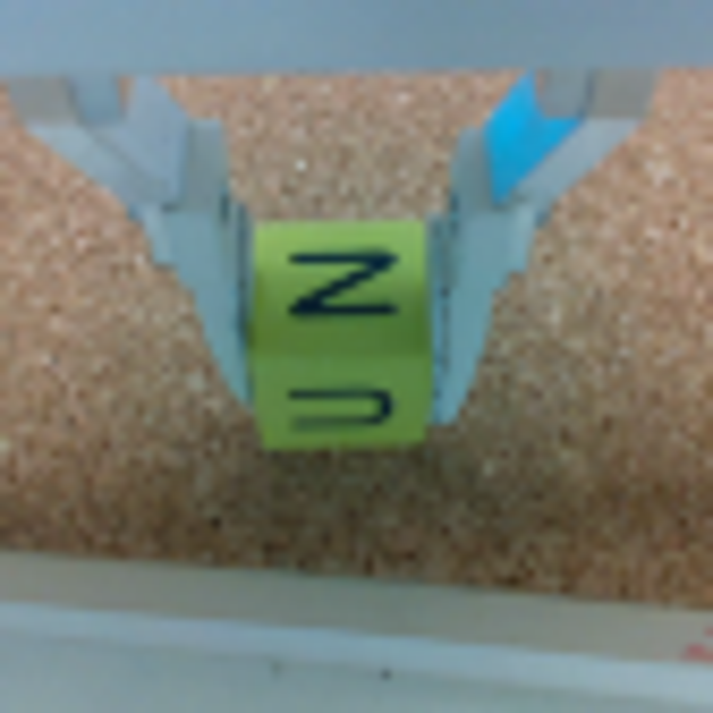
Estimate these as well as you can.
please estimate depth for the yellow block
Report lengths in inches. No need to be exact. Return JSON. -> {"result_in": 7}
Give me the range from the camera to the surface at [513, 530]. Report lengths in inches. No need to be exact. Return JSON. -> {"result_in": 8}
